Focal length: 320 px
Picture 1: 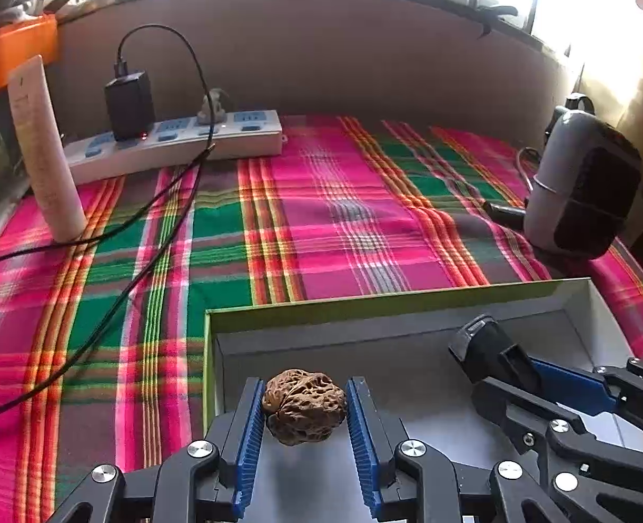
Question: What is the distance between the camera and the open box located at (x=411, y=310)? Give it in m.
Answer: ~0.150 m

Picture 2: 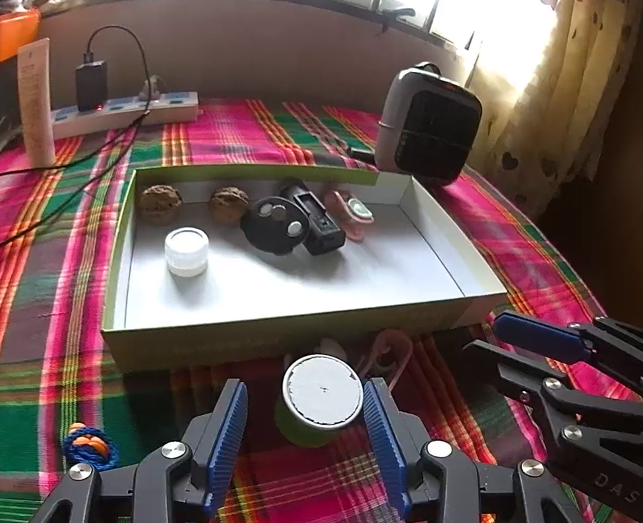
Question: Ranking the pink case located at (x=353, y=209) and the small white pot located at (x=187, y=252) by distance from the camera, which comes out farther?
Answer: the pink case

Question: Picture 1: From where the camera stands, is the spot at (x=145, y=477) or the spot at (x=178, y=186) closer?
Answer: the spot at (x=145, y=477)

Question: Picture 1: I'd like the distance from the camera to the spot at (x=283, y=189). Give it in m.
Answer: ~0.257 m

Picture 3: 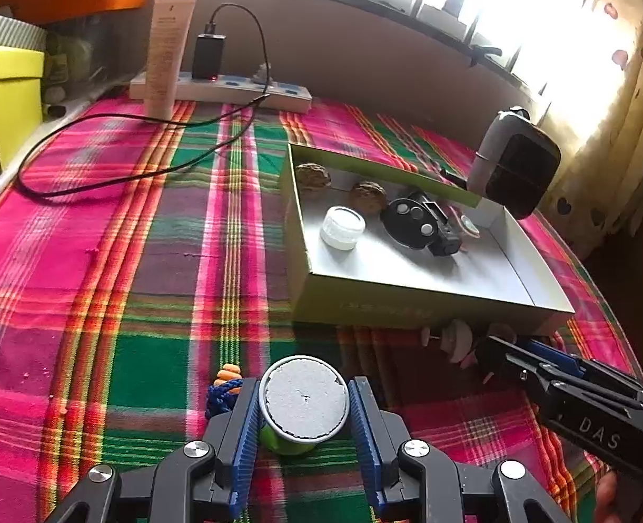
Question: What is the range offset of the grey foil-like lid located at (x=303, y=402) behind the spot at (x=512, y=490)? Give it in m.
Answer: ~0.052 m

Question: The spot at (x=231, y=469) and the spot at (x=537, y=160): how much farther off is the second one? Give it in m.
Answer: ~0.267 m

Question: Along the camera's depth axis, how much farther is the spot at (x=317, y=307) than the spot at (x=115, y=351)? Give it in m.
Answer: ~0.036 m

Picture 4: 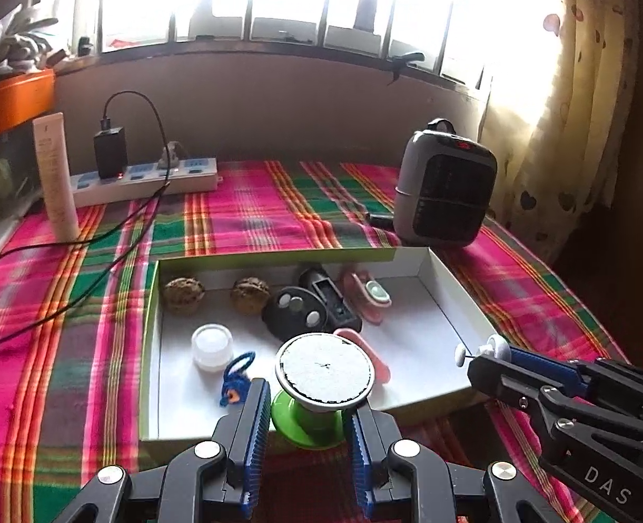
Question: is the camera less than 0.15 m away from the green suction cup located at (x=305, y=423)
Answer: yes

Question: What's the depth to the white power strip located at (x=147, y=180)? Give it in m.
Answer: ~0.374 m

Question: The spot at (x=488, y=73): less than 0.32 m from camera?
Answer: no

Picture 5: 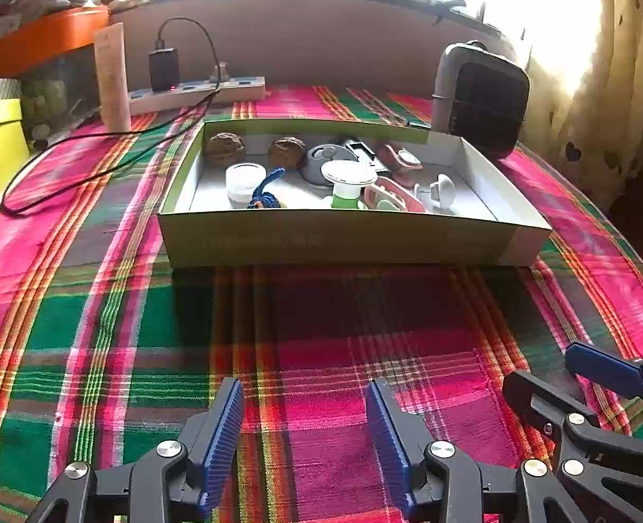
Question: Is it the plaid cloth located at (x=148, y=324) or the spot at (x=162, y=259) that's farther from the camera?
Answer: the spot at (x=162, y=259)

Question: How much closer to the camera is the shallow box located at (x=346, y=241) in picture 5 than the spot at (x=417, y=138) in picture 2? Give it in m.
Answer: 0.161 m

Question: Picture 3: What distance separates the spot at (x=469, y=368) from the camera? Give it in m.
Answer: ~0.181 m

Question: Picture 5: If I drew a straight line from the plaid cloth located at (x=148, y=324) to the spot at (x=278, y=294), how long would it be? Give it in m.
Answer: ~0.067 m

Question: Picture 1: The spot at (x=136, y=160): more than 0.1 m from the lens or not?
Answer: yes

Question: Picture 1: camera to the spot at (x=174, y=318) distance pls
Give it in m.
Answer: ~0.159 m

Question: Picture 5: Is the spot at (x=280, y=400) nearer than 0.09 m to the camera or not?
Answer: no

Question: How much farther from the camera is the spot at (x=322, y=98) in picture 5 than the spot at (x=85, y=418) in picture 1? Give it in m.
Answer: 0.355 m

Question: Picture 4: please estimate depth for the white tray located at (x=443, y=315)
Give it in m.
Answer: ~0.275 m

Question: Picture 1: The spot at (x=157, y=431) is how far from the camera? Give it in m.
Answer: ~0.115 m

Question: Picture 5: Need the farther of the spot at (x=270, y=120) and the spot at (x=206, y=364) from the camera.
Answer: the spot at (x=270, y=120)

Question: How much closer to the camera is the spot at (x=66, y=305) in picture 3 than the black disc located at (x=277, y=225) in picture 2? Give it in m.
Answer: 0.086 m

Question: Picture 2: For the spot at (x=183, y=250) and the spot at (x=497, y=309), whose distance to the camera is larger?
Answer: the spot at (x=497, y=309)

